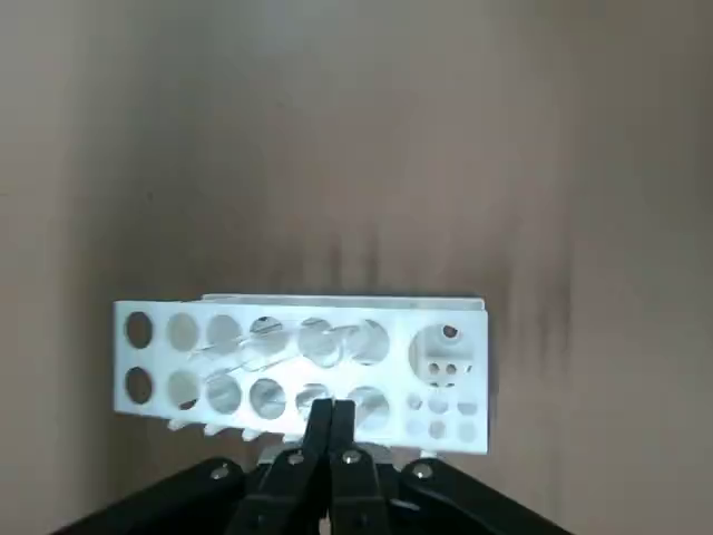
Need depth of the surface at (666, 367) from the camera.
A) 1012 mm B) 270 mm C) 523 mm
B
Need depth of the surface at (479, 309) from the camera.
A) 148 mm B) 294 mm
B
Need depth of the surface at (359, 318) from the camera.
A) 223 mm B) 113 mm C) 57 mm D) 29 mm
A
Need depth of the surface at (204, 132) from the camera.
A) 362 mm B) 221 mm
A
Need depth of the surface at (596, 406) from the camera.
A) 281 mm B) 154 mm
A
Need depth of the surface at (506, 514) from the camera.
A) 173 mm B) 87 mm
B
